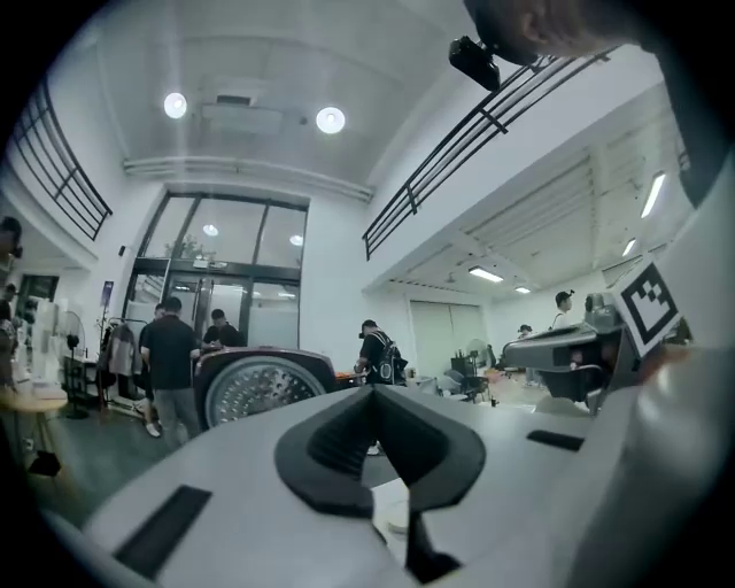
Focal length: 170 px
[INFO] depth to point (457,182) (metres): 1.49
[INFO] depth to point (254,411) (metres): 0.25
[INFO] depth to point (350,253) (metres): 3.59
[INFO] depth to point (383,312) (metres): 3.54
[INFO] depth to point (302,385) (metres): 0.29
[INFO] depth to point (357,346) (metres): 3.11
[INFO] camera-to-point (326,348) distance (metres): 2.88
